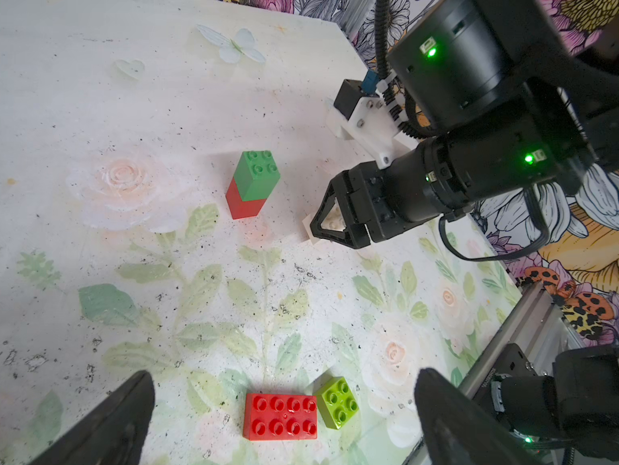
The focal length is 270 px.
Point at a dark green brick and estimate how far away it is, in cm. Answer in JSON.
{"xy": [258, 175], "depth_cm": 26.4}
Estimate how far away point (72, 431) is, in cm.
6.6
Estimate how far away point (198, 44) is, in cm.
42.7
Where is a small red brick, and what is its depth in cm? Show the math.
Pixel: (282, 418)
Endpoints: (244, 417), (316, 417)
Size in pixels = 316 - 244 = 72 px
Actual size ≈ 6.6 cm
Depth = focal length * actual size / size in pixels = 270 * 6.6 / 72 = 24.8 cm
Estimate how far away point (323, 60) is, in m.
0.571
